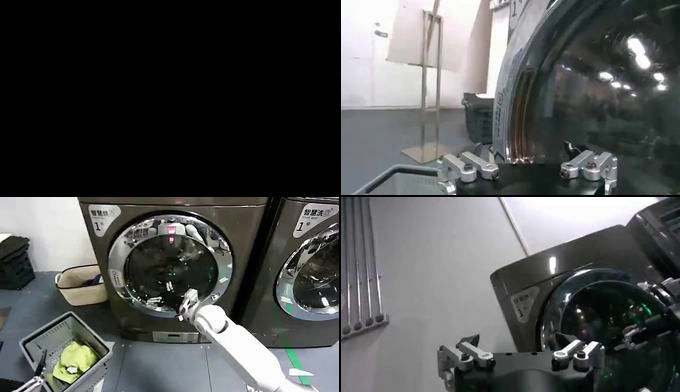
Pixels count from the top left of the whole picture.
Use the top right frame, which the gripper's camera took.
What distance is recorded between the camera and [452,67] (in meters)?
1.51

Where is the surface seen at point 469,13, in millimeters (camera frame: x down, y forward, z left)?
(-655, 1489, 319)

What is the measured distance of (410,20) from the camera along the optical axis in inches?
47.55

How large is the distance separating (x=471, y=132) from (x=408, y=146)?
1.691ft

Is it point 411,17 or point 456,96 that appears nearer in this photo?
point 411,17

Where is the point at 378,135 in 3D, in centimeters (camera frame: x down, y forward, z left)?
(34.1, 169.4, 118.5)

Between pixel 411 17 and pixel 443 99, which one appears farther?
pixel 443 99

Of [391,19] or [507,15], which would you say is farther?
[391,19]

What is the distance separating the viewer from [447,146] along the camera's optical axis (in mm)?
1592

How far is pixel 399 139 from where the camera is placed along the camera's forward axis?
1651mm

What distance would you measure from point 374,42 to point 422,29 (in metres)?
1.90

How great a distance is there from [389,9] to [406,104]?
1371 millimetres

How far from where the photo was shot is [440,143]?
166.4 centimetres

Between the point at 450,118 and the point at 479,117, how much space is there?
44.61 inches

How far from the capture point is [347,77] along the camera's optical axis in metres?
2.52

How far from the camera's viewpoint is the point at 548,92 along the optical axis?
0.34m

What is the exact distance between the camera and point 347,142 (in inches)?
59.19
